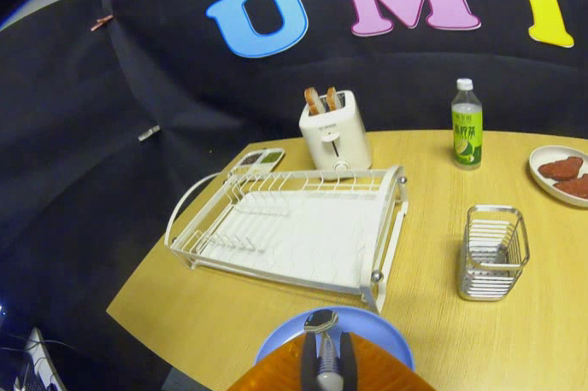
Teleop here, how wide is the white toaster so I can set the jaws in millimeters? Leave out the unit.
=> 122
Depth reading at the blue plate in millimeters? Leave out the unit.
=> 336
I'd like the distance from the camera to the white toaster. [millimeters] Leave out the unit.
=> 532
